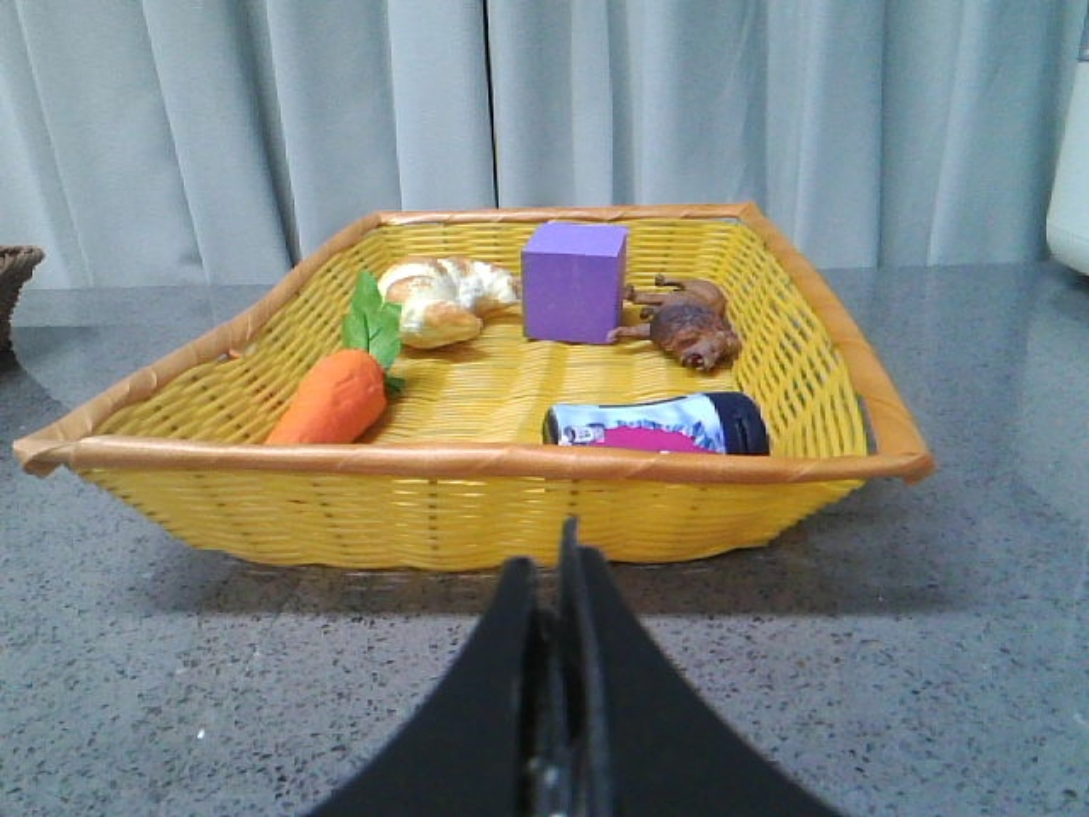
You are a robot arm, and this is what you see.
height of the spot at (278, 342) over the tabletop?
about 4.5 cm

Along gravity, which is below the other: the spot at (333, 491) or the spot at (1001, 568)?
the spot at (1001, 568)

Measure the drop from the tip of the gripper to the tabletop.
about 10.3 cm

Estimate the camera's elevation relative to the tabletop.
about 17.3 cm

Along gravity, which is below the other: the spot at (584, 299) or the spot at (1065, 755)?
the spot at (1065, 755)

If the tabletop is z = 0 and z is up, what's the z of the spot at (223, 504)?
about 4.4 cm

